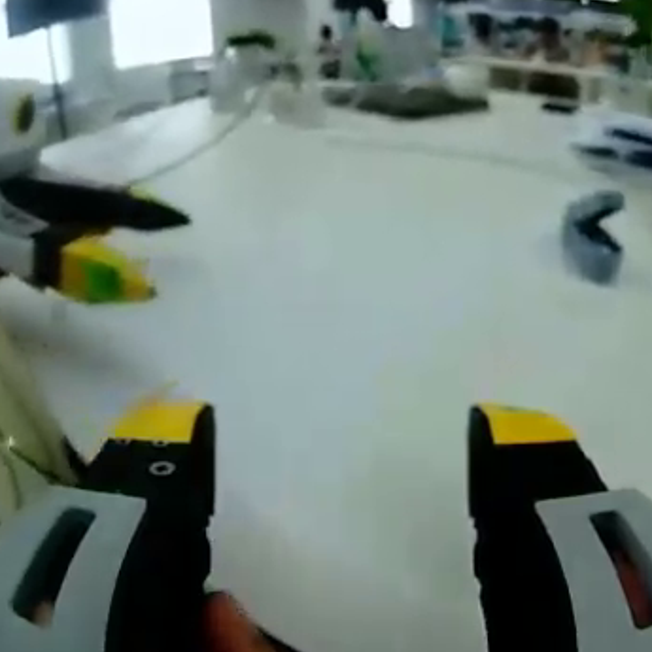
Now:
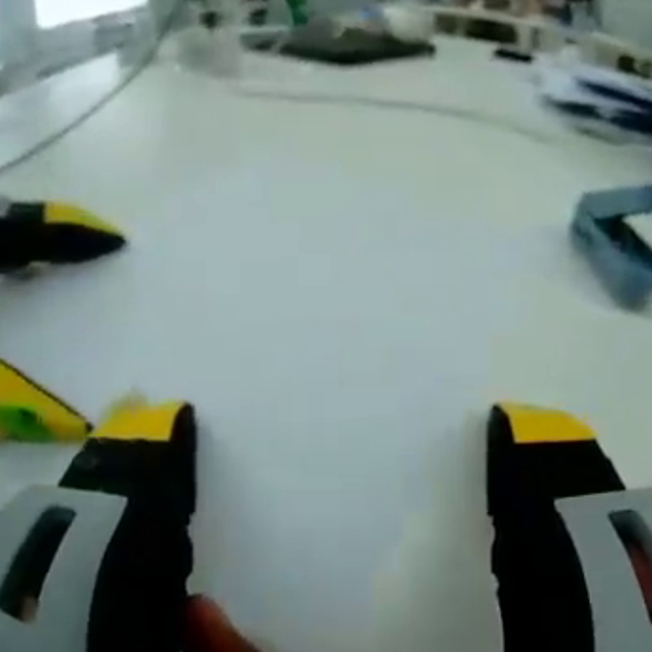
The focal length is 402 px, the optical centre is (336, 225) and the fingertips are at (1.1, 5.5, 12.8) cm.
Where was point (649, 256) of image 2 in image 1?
[614, 248]
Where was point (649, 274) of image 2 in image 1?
[613, 262]
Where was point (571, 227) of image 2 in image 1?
[561, 236]
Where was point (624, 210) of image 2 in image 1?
[594, 213]
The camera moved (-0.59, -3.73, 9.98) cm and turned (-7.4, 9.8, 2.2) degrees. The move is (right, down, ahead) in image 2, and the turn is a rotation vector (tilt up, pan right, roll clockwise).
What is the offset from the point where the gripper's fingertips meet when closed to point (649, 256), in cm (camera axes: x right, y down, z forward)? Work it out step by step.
Match in image 1: (614, 248)
Lens distortion: too large to triangulate
Depth ≈ 15.2 cm
Right of the camera ≈ 15.3 cm
Down from the camera ≈ 1.5 cm
Offset = (right, down, depth) - fingertips = (15.3, 1.5, 15.2) - (1.1, 5.5, 12.8) = (14.2, -4.0, 2.4) cm
Between the fingers? no
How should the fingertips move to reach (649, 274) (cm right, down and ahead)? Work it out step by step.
Match in image 1: (613, 262)
Lens distortion: too large to triangulate
Depth ≈ 14.3 cm
Right of the camera ≈ 14.5 cm
Down from the camera ≈ 2.3 cm
Offset = (right, down, depth) - fingertips = (14.5, 2.3, 14.3) - (1.1, 5.5, 12.8) = (13.4, -3.2, 1.5) cm
Between the fingers? no
